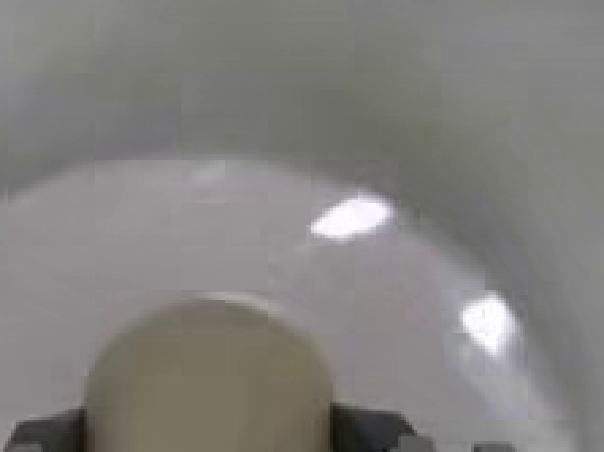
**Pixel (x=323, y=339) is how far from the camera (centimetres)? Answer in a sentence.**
The range from the camera to pixel (x=323, y=339) is 36.8 centimetres.

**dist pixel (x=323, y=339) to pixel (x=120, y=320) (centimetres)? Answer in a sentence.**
The actual distance between pixel (x=323, y=339) and pixel (x=120, y=320) is close to 8.3 centimetres.

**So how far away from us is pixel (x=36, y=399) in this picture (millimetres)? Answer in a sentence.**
In this image, the depth of pixel (x=36, y=399) is roughly 338 millimetres.

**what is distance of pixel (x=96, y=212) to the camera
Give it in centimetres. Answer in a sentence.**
Along the camera's viewing axis, pixel (x=96, y=212) is 33.2 centimetres out.

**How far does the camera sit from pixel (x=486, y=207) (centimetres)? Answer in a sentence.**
Pixel (x=486, y=207) is at a depth of 39.7 centimetres.

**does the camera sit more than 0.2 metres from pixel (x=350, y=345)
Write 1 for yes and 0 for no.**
1

